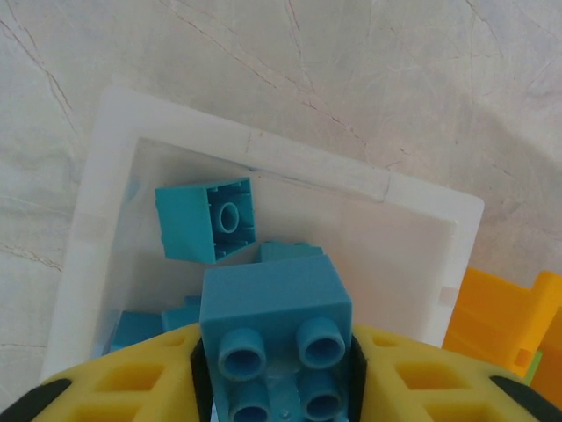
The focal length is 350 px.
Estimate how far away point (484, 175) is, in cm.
21.1
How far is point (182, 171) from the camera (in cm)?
16.3
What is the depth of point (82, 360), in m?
0.089
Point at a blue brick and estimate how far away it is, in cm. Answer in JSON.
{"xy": [205, 217], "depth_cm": 13.6}
